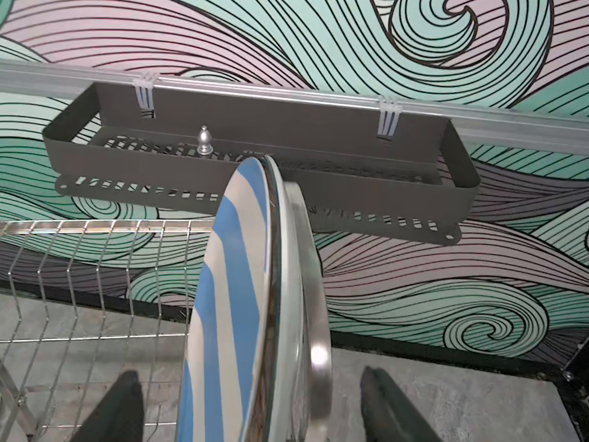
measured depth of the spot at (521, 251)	59 centimeters
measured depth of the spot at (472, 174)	37 centimeters
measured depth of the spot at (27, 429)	51 centimeters
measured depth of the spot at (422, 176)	45 centimeters
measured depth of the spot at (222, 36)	42 centimeters
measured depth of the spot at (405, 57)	43 centimeters
